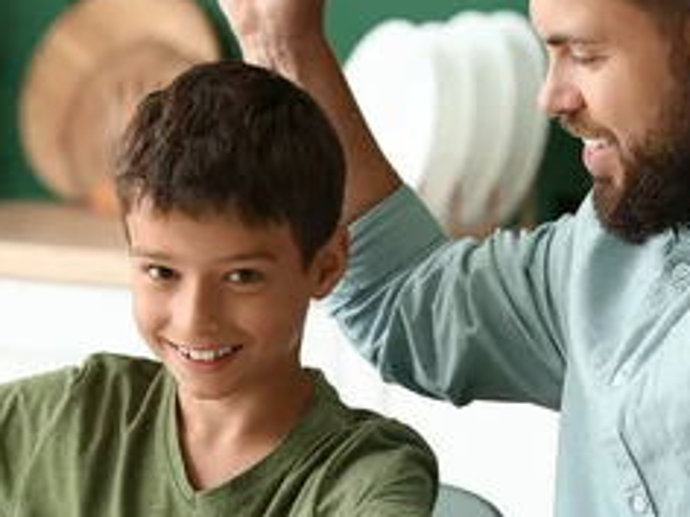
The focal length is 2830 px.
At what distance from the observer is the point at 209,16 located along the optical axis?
378 cm

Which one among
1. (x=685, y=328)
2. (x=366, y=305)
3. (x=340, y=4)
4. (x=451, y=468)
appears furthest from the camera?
(x=340, y=4)

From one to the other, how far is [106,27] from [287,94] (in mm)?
1873

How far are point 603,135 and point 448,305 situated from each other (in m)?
0.31

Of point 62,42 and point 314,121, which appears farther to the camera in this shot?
point 62,42

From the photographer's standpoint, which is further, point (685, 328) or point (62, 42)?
point (62, 42)

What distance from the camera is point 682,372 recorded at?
1.83 m

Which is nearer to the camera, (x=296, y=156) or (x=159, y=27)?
(x=296, y=156)

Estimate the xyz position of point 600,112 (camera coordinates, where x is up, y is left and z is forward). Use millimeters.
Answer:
(96, -168, 1853)

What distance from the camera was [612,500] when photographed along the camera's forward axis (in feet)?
6.24

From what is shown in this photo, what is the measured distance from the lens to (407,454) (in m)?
1.95

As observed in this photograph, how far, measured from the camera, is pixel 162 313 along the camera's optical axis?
1915mm

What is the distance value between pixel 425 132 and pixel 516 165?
0.17m

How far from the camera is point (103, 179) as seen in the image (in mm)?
3750

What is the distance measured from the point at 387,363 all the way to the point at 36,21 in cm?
188

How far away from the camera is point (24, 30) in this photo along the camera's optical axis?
3970mm

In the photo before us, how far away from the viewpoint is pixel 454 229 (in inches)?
128

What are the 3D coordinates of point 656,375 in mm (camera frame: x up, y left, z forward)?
(-76, -204, 1854)

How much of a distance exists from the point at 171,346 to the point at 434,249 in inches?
13.0

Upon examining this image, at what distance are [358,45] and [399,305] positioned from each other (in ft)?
5.13

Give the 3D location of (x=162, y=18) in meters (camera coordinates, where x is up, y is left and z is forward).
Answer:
(0.32, 0.24, 3.78)

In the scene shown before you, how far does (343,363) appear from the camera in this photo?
3.09 metres

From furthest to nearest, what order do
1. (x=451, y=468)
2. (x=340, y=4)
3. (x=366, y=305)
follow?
(x=340, y=4) > (x=451, y=468) > (x=366, y=305)
